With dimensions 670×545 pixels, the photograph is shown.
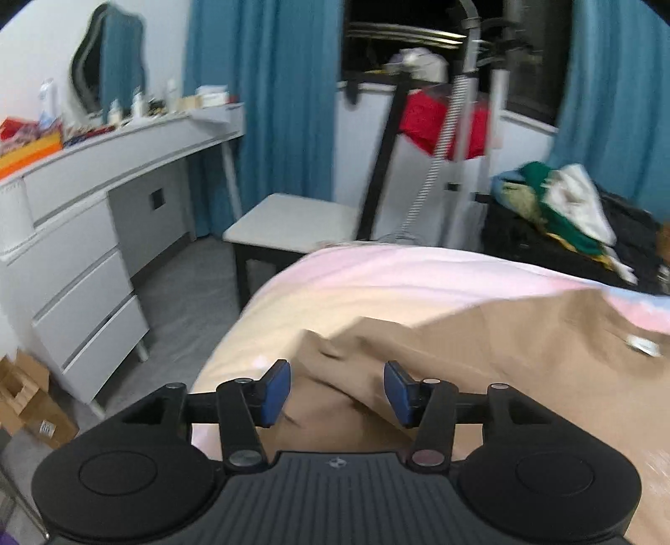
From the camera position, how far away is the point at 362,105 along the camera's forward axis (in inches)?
50.12

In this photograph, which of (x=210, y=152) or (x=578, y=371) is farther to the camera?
(x=210, y=152)

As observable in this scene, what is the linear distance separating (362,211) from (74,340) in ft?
2.686

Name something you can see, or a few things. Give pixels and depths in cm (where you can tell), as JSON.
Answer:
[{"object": "grey dresser", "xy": [84, 260], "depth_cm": 58.9}, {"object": "garment steamer stand", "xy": [461, 121]}, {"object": "white stool", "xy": [293, 222], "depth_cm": 97.4}]

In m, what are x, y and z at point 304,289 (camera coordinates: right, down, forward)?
(-0.033, 0.000, 0.300)

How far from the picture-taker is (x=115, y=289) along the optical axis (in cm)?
72.3

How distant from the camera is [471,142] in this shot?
0.944 meters

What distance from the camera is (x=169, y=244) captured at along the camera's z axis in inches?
59.78

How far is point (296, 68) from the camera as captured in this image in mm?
1164

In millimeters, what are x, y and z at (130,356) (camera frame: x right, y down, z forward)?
(-788, 251, 974)

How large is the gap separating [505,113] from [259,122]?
1173mm

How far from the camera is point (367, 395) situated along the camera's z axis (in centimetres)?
18.9

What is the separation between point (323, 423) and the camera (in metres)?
0.180

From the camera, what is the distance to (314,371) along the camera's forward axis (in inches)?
8.10

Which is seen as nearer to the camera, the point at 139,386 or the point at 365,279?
the point at 365,279

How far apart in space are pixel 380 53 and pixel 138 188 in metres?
1.550

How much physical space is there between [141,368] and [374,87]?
1.511 metres
